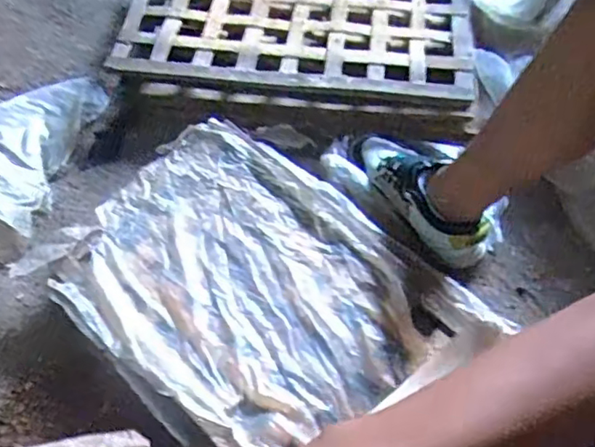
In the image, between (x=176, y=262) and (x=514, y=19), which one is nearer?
(x=176, y=262)

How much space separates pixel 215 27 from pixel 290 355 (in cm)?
54.2

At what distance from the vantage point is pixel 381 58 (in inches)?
36.23

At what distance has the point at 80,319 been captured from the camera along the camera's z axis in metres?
0.708

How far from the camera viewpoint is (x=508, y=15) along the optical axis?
39.69 inches

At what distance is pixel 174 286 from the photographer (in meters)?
0.743

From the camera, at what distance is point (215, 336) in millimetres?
719

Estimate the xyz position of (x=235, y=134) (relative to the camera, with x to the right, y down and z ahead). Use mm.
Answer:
(-93, -131, 854)

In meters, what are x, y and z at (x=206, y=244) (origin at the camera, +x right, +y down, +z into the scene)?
(-0.122, 0.028, 0.774)

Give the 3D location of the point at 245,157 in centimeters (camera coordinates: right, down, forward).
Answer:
(-7.6, -9.6, 83.9)

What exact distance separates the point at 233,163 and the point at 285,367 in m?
0.298

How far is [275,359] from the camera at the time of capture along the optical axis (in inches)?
28.13

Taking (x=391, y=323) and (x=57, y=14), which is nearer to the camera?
(x=391, y=323)

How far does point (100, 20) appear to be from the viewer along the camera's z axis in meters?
1.041

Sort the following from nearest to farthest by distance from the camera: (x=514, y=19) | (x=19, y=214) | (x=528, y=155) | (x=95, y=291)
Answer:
(x=95, y=291), (x=19, y=214), (x=528, y=155), (x=514, y=19)

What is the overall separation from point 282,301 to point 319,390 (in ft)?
0.391

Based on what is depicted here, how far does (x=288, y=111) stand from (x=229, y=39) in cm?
15.9

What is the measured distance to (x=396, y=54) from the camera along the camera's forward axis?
3.021 feet

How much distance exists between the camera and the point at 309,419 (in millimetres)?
679

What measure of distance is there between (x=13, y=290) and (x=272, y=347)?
373 millimetres

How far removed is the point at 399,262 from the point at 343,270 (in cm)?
7.8

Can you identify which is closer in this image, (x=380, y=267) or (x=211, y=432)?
(x=211, y=432)

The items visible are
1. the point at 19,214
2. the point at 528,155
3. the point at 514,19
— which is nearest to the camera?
the point at 19,214
